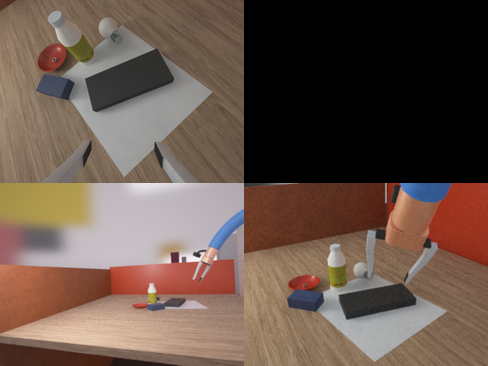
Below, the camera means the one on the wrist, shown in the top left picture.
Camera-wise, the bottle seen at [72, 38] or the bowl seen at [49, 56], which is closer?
The bottle is nearer.

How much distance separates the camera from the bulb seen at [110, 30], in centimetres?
I'd estimate 33.3 cm.

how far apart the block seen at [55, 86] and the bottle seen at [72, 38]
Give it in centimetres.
They're about 13.4 cm apart.

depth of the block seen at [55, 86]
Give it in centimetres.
Around 32.8 cm.

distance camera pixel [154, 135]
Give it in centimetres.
Maybe 26.9 cm.

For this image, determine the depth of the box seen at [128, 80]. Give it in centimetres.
It's 29.7 cm away.

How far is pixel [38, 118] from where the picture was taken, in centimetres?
The camera is 34.5 cm from pixel [38, 118].

